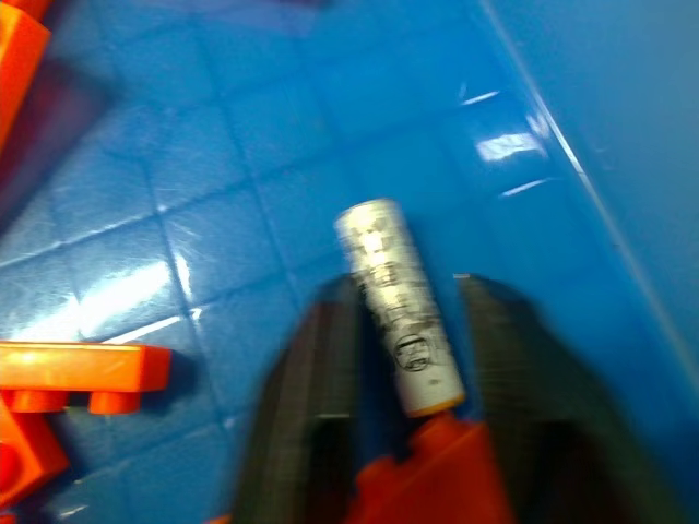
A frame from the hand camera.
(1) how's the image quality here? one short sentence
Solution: The image is somewhat blurry, with bright glare on the blue surface.
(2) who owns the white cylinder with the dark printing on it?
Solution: Can't tell from the photo
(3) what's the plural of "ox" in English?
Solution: Oxen
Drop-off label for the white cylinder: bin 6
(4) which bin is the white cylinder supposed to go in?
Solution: Bin 6
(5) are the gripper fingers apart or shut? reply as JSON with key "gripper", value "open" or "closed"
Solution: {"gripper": "open"}
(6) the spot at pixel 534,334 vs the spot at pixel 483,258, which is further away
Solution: The spot at pixel 483,258.
